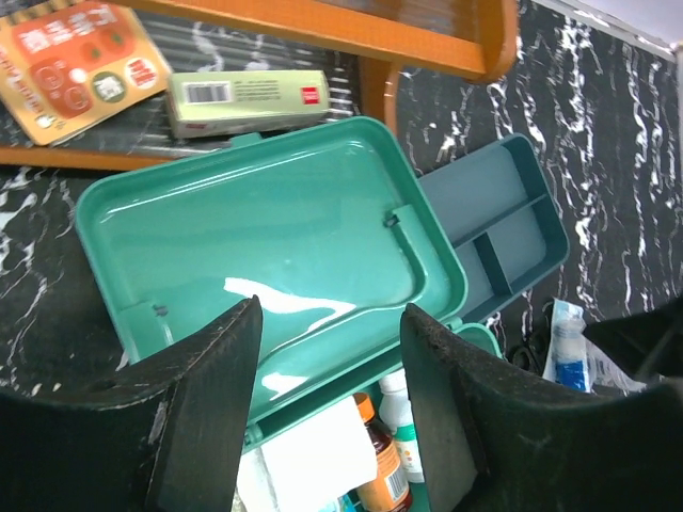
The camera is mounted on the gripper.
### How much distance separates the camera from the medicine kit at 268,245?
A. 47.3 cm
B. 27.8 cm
B

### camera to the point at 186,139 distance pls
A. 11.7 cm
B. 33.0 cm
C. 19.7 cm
B

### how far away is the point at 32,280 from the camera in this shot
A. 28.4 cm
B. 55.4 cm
A

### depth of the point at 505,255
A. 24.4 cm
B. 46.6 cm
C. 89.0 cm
B

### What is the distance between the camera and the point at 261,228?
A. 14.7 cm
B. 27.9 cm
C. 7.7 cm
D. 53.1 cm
B

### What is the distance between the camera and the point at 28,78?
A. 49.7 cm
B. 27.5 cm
B

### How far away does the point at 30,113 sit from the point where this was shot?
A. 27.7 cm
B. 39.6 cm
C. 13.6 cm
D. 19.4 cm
A

